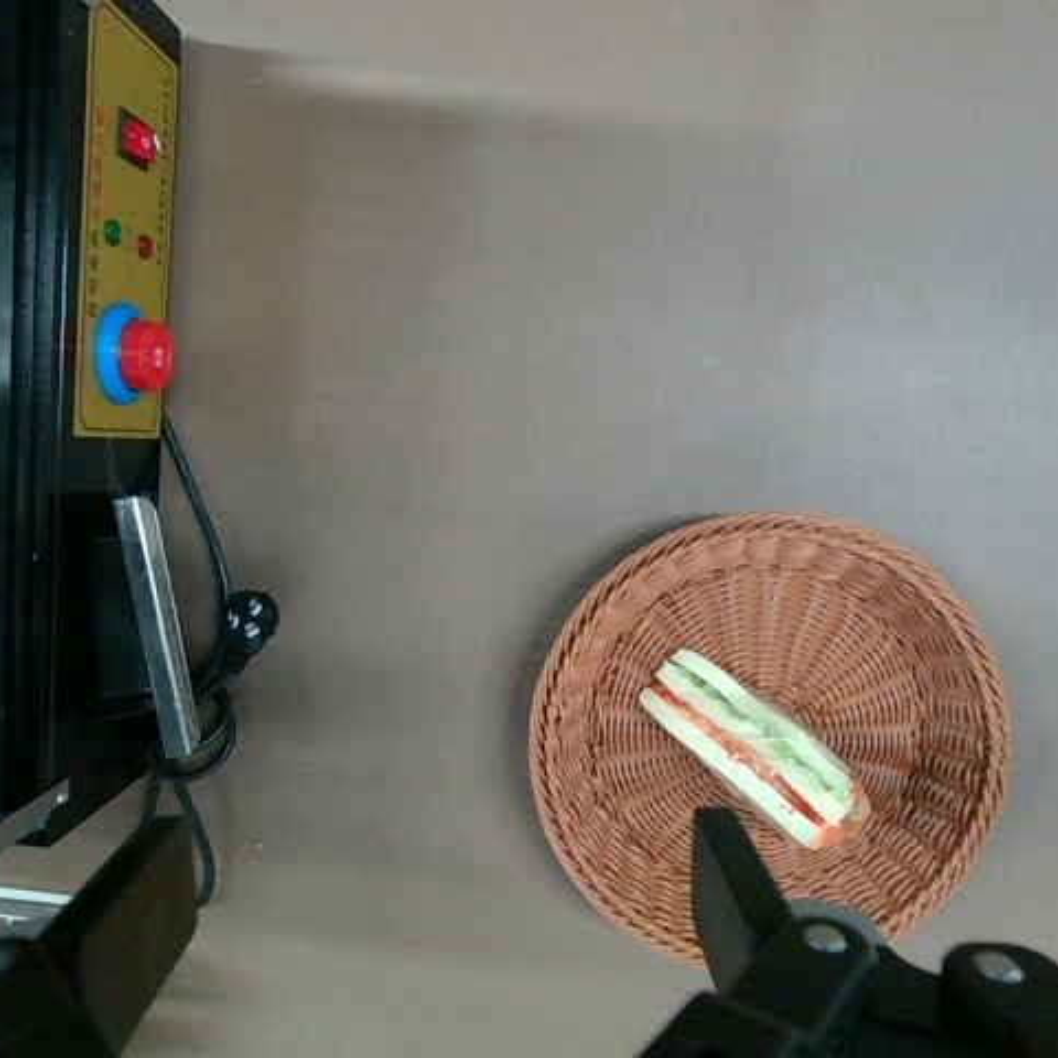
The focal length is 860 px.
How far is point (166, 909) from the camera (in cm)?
13.2
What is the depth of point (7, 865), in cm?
59.7
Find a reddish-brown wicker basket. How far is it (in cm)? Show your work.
Pixel: (825, 616)
Edges: (531, 760), (1004, 702)
Size in the image = √((1004 - 531)² + (760 - 702)²) = 477 px
True size ≈ 28.8 cm
Distance = focal length × true size / size in the image = 860 × 28.8 / 477 = 51.9 cm
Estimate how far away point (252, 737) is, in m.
0.584
